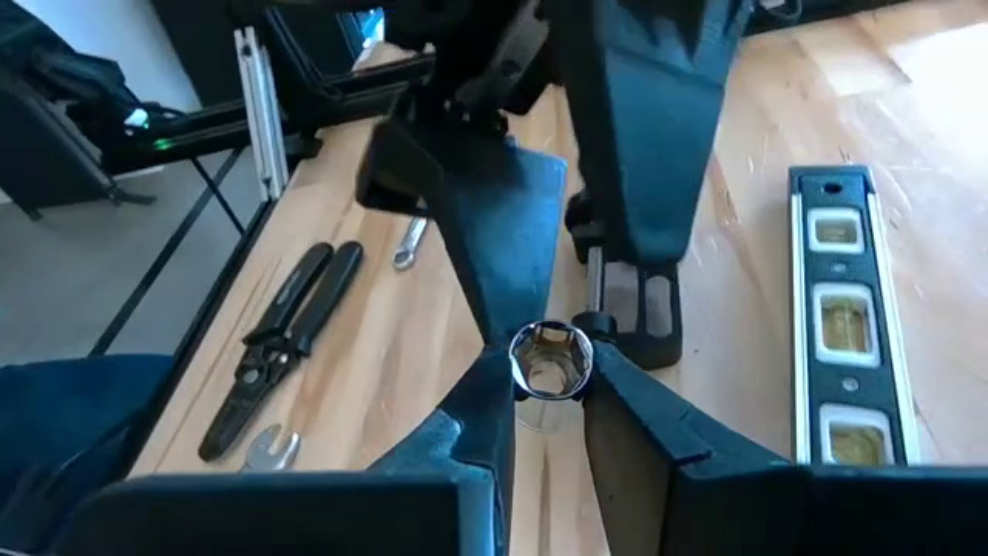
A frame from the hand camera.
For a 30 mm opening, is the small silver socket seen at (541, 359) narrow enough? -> yep
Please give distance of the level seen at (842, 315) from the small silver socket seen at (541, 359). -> around 192 mm
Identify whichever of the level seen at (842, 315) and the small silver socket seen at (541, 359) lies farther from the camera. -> the level
